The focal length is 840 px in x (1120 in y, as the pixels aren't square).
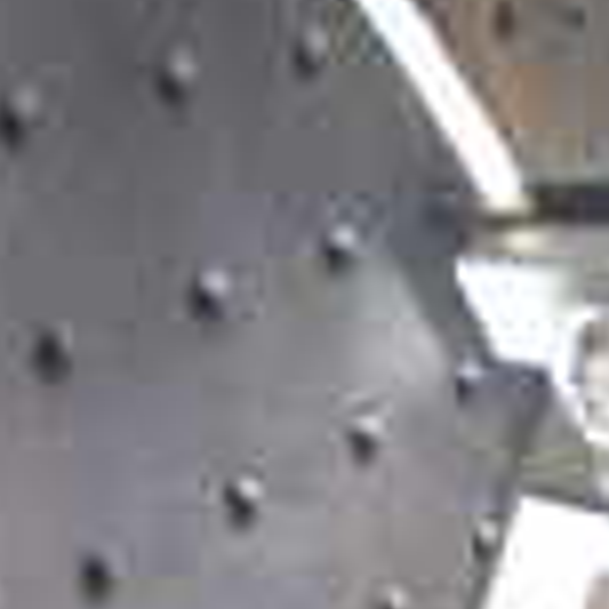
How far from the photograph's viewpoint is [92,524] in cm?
11.3

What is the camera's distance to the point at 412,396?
5.73 inches

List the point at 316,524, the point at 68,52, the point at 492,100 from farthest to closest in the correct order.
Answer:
the point at 492,100
the point at 316,524
the point at 68,52

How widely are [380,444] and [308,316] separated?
22 millimetres

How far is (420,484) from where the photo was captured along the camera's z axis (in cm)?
14.7

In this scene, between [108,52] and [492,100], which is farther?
[492,100]

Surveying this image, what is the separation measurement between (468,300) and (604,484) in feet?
0.121

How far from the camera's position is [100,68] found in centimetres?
11.3

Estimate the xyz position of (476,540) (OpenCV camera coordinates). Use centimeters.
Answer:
(3.3, 3.4, 15.8)

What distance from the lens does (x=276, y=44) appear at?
0.424 ft

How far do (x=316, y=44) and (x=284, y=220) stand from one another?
2.3 cm

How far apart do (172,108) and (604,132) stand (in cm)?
10.3

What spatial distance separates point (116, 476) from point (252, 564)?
25 mm

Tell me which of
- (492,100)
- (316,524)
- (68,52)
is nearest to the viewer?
(68,52)

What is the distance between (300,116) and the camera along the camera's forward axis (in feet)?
0.432

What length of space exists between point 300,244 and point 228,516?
3.4 cm

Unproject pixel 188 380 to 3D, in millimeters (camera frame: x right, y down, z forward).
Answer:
(-17, 8, 121)

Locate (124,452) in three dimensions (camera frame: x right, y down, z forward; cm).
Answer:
(-2.5, 1.6, 11.6)

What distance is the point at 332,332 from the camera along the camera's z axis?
0.445ft

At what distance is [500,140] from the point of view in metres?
0.158

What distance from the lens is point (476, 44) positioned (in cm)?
15.4

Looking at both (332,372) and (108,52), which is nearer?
(108,52)

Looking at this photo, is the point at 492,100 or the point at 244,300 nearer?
the point at 244,300
